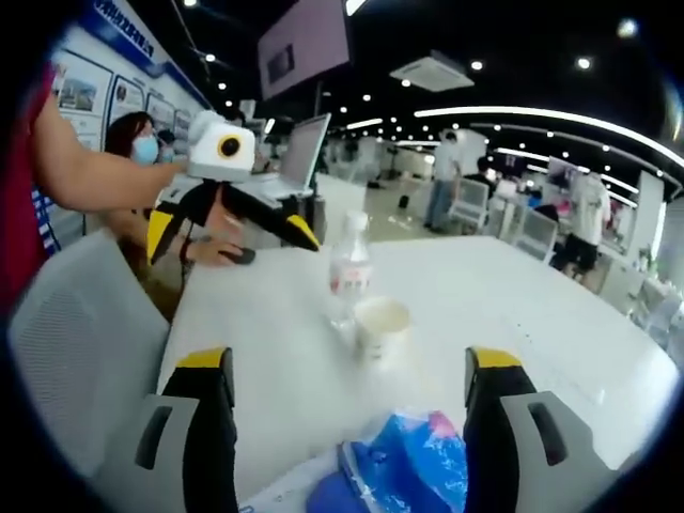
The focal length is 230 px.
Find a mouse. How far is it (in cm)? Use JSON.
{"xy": [246, 259], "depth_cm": 48.9}
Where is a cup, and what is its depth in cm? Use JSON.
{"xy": [383, 320], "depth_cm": 25.6}
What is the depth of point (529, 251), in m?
1.79
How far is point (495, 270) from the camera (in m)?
0.59
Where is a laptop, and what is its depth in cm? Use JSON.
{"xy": [293, 181], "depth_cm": 73.1}
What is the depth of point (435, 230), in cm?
362.4
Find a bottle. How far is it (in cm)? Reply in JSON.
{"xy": [350, 257], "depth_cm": 29.8}
